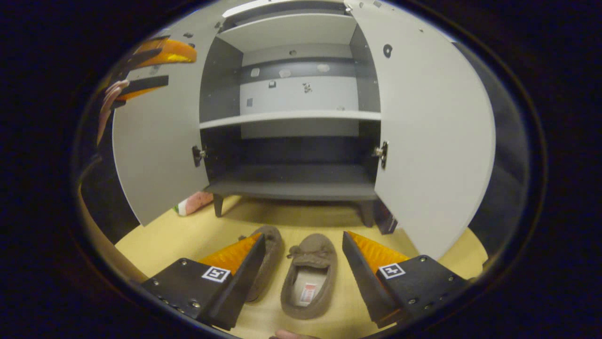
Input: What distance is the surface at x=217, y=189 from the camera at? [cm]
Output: 35.9 cm.
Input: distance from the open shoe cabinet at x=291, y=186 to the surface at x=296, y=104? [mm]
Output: Close to 386 mm.
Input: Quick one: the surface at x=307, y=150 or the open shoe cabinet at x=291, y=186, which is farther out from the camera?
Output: Probably the surface at x=307, y=150.
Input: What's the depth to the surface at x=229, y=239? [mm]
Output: It's 324 mm away.
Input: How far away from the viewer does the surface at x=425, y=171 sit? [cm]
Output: Roughly 15.7 cm from the viewpoint.
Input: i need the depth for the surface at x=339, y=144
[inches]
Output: 23.2 in from the camera.
